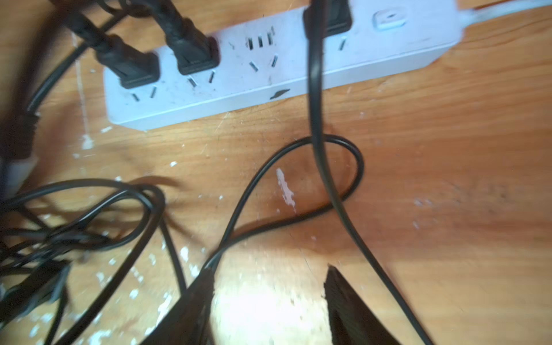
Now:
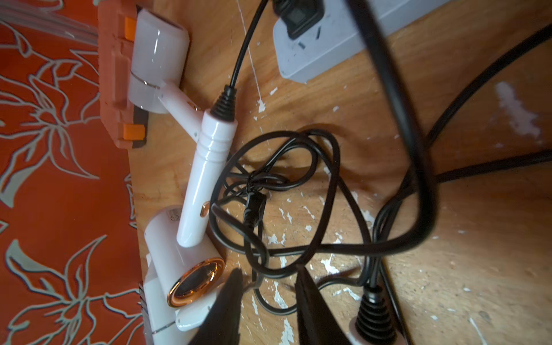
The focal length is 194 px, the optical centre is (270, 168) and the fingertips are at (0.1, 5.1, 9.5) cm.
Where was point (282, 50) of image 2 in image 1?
[113, 94]
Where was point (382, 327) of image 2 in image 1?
out of view
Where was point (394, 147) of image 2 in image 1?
[219, 206]
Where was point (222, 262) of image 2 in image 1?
out of view
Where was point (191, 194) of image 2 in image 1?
out of view
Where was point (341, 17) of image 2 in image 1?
[175, 87]
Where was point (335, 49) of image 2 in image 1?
[168, 113]
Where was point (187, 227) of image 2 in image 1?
out of view
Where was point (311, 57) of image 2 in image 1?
[144, 112]
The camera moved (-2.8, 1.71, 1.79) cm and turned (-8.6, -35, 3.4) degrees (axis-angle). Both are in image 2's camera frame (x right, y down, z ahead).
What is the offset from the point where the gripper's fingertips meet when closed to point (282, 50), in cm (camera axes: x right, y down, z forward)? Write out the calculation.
Same point in image 1: (113, 94)
Lens distortion: small, but non-square pixels can throw off triangulation
Depth by eye ≈ 15.0 cm
Right of the camera ≈ 1.0 cm
Down from the camera ≈ -8.5 cm
Offset = (right, down, depth) - fingertips = (1.0, -8.5, 15.0) - (0.1, 5.1, 9.5) = (0.9, -13.6, 5.5) cm
Between the fingers? no
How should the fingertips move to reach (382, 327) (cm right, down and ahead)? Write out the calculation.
Same point in image 1: out of view, so can't triangulate
Depth by eye ≈ 12.4 cm
Right of the camera ≈ 7.2 cm
Down from the camera ≈ 9.5 cm
Offset = (right, down, depth) - fingertips = (7.2, 9.5, 12.4) - (0.1, 5.1, 9.5) = (7.1, 4.4, 2.9) cm
Between the fingers? no
